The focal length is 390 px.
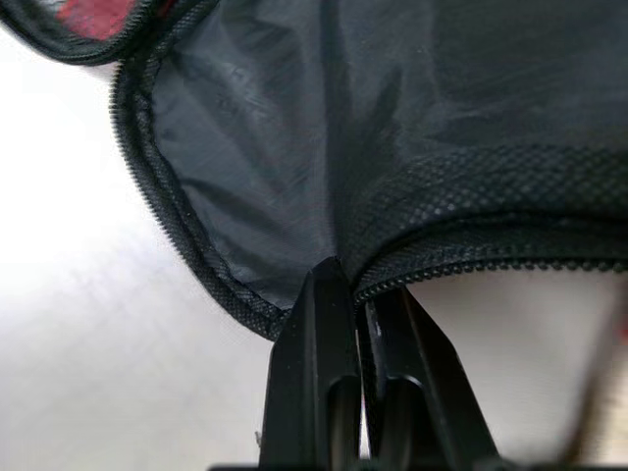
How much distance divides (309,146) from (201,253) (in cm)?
4.5

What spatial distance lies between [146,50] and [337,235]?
0.304 feet

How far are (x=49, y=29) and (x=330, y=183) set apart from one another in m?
0.119

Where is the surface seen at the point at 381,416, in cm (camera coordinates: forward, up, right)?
(6.4, -3.0, 1.2)

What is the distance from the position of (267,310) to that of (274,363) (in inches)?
1.71

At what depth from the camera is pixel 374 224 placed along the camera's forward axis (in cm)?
7.5

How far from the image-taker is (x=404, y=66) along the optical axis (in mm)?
114

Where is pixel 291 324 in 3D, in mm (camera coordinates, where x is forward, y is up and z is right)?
(69, -16, -3)

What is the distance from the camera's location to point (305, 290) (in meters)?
0.073

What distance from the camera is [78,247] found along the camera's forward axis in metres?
0.145

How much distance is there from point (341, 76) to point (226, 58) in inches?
1.56

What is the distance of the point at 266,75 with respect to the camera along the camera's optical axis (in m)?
0.124

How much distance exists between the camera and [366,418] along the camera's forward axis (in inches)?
2.72

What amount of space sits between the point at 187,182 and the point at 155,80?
0.125 ft

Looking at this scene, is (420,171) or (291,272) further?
(291,272)

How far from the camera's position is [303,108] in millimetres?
119

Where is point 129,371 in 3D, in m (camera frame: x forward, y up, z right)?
(0.141, -0.050, -0.066)

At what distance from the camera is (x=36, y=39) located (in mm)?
139

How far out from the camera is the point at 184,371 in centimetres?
13.9

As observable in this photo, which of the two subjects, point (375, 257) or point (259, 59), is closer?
point (375, 257)

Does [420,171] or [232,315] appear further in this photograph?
[232,315]
